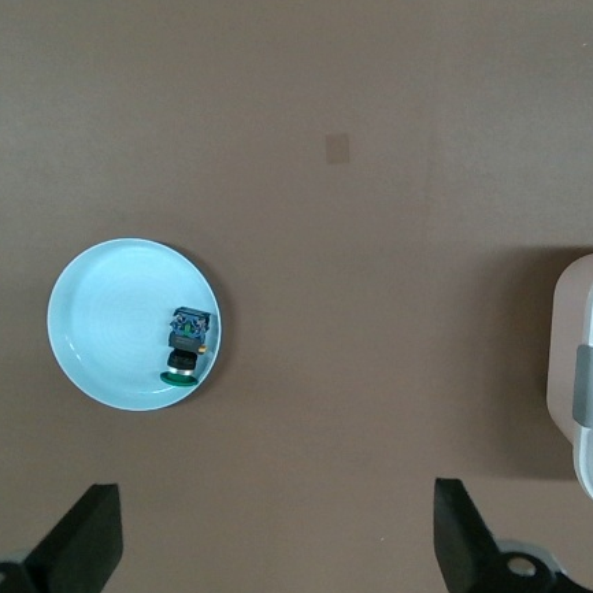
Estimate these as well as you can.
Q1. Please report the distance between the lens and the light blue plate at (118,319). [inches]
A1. 22.5 inches

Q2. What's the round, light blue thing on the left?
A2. A plate

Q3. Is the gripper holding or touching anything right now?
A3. No, nothing

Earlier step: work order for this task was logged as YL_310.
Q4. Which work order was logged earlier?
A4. YL_310

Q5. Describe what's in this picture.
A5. A light blue plate with a small electronic-looking part on it sits on a plain brown surface, with a pale container cut off at the right edge and two black gripper fingers at the bottom.

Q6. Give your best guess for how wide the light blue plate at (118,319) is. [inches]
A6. 7.3 inches

